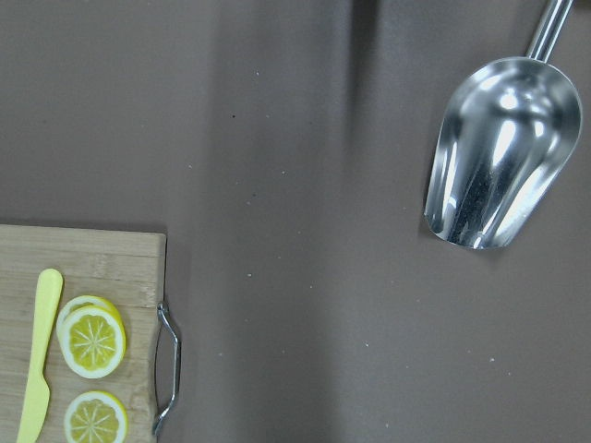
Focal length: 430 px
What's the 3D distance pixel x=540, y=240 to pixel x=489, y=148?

A straight line from pixel x=540, y=240 to pixel x=489, y=148 would be 9.1 cm long.

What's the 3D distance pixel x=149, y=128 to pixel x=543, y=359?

A straight line from pixel x=149, y=128 to pixel x=543, y=359 would be 39.6 cm long.

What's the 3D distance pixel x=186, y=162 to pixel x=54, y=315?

A straight line from pixel x=186, y=162 to pixel x=54, y=315 would be 17.8 cm long.

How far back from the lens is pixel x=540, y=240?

From the viewpoint of this photo, pixel x=540, y=240 is 35.3 cm away.

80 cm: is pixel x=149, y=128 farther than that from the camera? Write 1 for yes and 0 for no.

0

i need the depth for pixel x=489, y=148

Pixel x=489, y=148 is at a depth of 33.4 cm.

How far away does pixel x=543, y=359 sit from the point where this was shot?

The camera sees pixel x=543, y=359 at a depth of 35.1 cm.

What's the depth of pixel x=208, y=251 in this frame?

The camera is separated from pixel x=208, y=251 by 38.5 cm.

